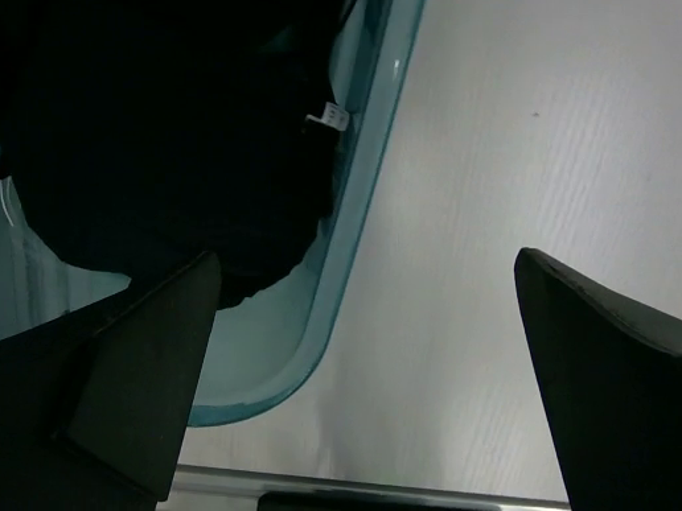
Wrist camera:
1. Swinging the camera right or left: which one points it more at the bra near <159, 75>?
A) right
B) left
B
2. From the camera's view, which side of the gripper, left or right, is the same side the bra near <159, 75> is on?
A) left
B) right
A
